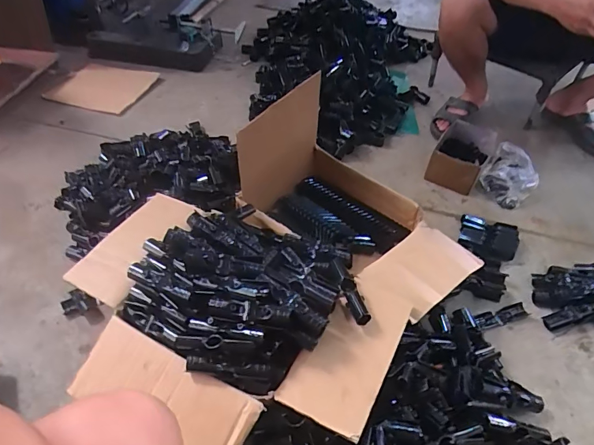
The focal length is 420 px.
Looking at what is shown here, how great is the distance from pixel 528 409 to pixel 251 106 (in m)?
1.08

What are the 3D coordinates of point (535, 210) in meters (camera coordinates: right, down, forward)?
(0.625, -0.031, 1.110)

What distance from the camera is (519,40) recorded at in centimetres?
116.9

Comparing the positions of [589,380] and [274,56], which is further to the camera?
[274,56]

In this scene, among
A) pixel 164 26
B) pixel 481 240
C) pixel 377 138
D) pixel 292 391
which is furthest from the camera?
pixel 164 26

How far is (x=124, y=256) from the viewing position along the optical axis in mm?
788

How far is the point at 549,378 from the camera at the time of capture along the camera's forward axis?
2.637 feet

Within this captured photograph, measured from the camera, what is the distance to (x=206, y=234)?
2.516ft

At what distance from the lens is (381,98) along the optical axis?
1363 millimetres

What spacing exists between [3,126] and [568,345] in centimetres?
160.3

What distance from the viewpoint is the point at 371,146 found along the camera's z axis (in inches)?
50.39

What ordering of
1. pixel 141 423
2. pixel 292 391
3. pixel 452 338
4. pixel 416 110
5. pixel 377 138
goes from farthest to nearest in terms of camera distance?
1. pixel 416 110
2. pixel 377 138
3. pixel 452 338
4. pixel 292 391
5. pixel 141 423

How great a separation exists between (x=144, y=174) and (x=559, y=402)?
3.294ft

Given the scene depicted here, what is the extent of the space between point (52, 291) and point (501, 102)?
66.03 inches

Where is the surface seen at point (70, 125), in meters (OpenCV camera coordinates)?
(-0.679, -0.291, 1.265)

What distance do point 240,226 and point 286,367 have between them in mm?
281

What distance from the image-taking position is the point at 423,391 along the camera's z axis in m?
0.66

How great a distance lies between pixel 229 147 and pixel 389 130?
20.31 inches

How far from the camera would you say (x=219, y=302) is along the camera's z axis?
66.8 centimetres

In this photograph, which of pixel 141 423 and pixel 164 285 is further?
pixel 164 285

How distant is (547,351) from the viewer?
0.84 meters

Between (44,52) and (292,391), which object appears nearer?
(292,391)

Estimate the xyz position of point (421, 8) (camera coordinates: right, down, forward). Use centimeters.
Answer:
(60.4, -104.3, 205.7)
